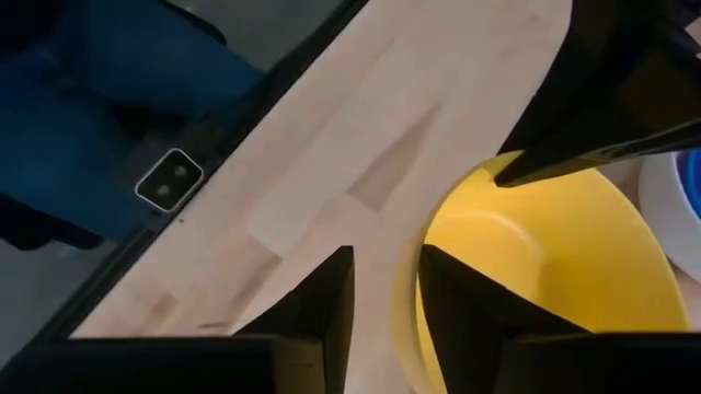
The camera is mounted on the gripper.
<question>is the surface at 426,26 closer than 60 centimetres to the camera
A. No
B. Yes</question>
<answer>B. Yes</answer>
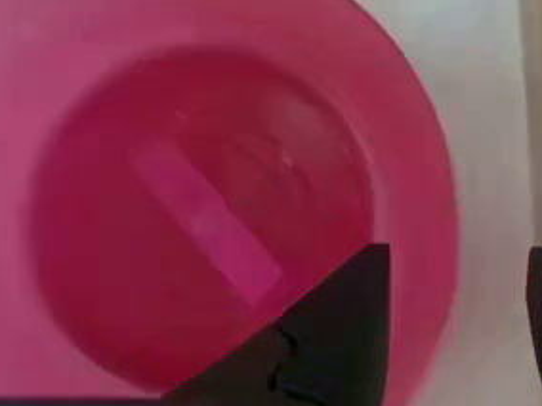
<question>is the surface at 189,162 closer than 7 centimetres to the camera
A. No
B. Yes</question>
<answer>A. No</answer>
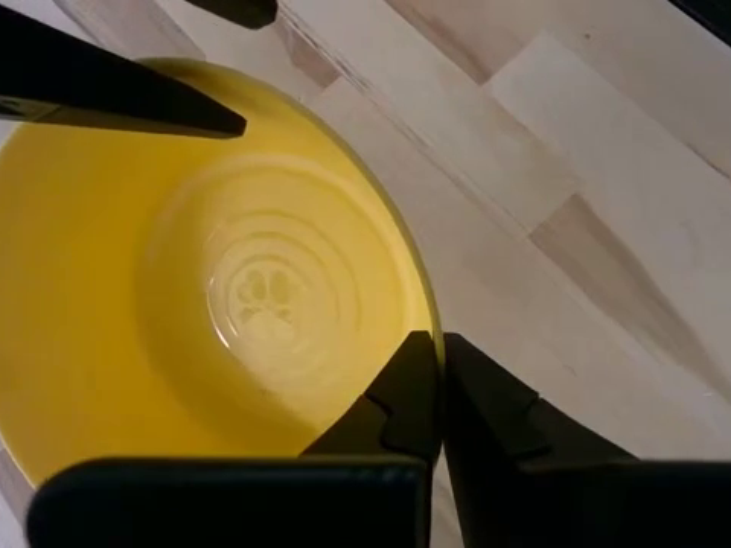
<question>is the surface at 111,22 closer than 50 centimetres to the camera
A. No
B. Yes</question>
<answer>B. Yes</answer>
